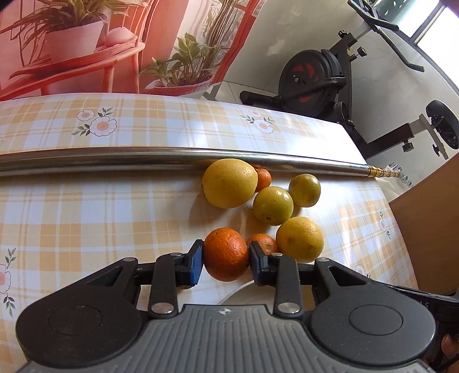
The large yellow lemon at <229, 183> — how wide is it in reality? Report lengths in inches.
Roughly 2.3 in.
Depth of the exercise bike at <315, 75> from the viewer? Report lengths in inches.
Roughly 38.4 in.
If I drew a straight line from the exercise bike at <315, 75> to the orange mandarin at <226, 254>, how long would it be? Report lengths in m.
Roughly 1.205 m.
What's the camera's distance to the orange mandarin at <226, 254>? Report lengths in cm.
Roughly 12.6 cm.
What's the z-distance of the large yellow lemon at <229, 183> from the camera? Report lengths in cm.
Roughly 21.4 cm.
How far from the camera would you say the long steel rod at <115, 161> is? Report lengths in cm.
Roughly 20.3 cm.
